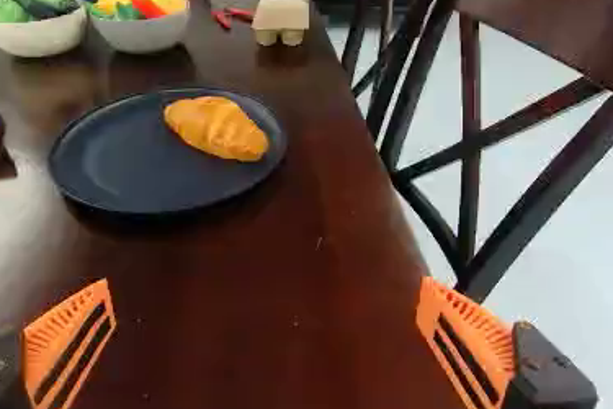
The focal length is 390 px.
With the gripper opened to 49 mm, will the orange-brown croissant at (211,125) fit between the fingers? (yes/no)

no

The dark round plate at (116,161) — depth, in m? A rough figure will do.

Approximately 0.42 m.

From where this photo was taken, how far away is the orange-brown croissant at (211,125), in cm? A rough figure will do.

Roughly 41 cm from the viewpoint.

